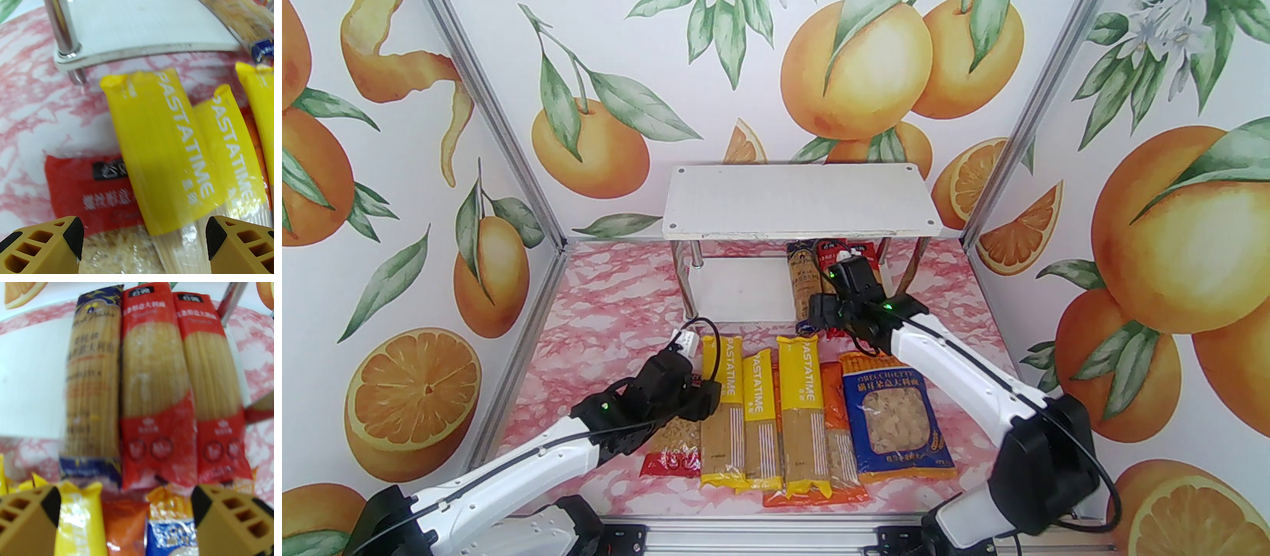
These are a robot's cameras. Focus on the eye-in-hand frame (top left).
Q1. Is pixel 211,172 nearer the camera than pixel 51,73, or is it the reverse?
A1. Pixel 211,172

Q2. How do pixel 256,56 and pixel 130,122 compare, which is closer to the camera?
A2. Pixel 130,122

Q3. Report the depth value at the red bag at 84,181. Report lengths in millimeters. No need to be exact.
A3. 161 mm

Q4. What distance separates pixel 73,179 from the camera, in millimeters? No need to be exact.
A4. 164 mm

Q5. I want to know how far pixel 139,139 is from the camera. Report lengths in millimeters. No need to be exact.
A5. 152 mm

